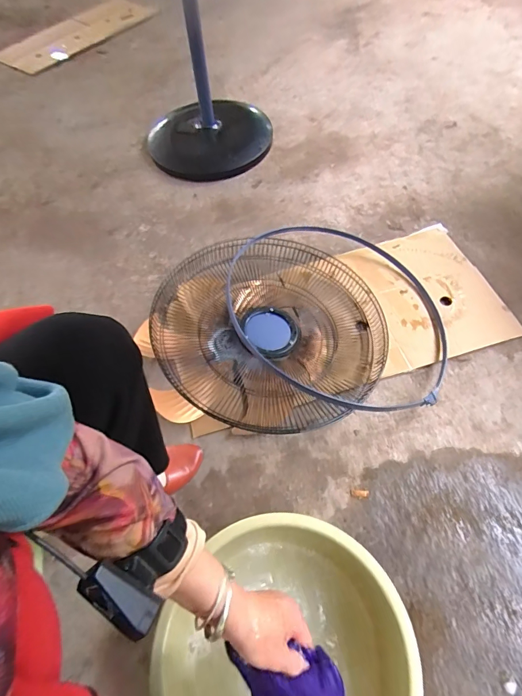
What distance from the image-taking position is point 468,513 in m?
0.64

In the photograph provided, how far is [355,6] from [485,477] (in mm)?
1864

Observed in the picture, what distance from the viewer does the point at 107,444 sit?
32.6 centimetres

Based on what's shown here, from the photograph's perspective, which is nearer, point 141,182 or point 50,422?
point 50,422

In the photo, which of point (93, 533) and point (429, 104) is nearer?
point (93, 533)

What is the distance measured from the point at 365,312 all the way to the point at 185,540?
61.2 centimetres

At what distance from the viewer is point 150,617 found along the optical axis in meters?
0.32

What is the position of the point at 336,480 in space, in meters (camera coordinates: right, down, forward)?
(0.134, 0.235, 0.666)

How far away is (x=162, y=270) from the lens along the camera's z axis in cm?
91.0

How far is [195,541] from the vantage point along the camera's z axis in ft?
1.20

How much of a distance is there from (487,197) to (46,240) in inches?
45.68

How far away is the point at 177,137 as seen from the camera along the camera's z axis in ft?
3.46

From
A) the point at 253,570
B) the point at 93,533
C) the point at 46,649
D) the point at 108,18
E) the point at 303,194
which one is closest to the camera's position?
the point at 46,649

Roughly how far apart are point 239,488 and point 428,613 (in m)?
0.34

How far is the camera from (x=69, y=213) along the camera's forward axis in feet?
3.33

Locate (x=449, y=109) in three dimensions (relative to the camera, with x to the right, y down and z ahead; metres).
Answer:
(0.594, -0.752, 1.184)

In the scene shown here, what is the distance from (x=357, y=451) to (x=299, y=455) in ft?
0.35

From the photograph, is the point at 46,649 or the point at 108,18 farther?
the point at 108,18

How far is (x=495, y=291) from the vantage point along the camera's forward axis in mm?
846

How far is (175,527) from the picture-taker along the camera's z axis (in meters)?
0.36

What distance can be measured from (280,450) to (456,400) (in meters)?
0.35

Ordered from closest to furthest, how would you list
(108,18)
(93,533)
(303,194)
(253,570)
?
(93,533) → (253,570) → (303,194) → (108,18)

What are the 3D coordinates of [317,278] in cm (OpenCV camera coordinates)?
(13.1, -16.2, 87.0)
